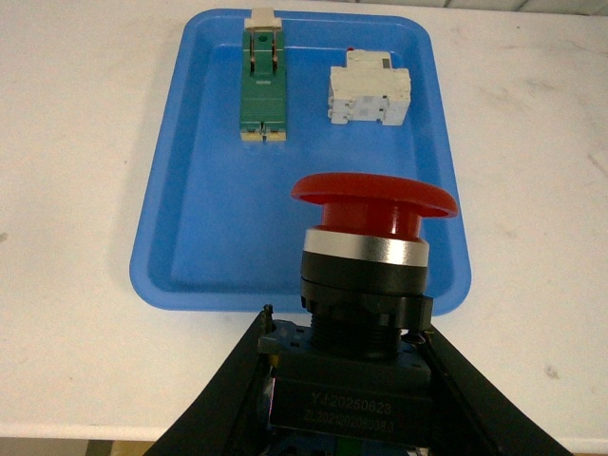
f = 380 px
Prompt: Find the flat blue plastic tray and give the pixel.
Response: (203, 253)

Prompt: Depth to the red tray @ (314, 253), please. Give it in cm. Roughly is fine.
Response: red tray not visible

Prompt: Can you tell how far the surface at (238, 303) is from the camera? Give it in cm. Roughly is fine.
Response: 27cm

